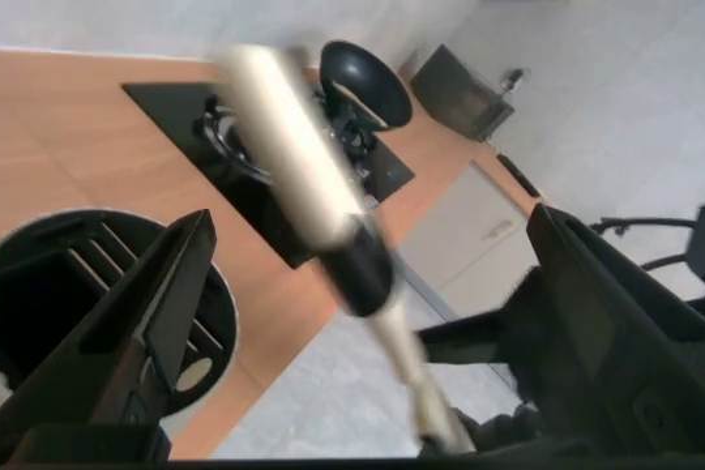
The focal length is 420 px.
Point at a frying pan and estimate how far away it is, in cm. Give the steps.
Pixel: (376, 84)
Edges: (320, 67), (411, 113)
Size in pixels = √((411 - 320)² + (113 - 67)²) = 102 px
True size ≈ 25.5 cm
Distance from the camera = focal length × true size / size in pixels = 420 × 25.5 / 102 = 105.0 cm
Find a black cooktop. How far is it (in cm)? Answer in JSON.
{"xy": [170, 102], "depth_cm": 73.8}
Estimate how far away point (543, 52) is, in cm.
166.3
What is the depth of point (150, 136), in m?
0.655
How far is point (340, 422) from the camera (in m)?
1.552
